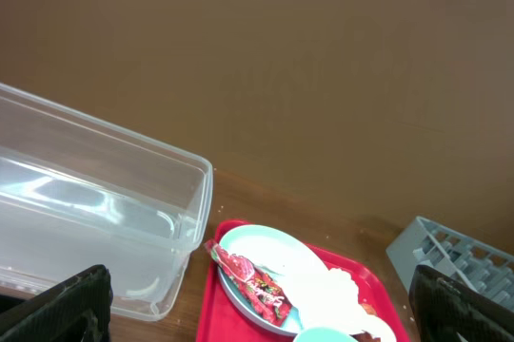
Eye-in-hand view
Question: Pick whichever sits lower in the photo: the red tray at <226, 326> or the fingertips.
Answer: In the photo, the red tray at <226, 326> appears lower than the fingertips.

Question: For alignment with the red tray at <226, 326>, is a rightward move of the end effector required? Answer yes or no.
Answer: no

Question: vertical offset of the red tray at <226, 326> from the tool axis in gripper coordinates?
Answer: It's 232 mm down in the gripper's frame.

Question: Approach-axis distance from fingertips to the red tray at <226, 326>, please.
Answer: Something like 160 mm.

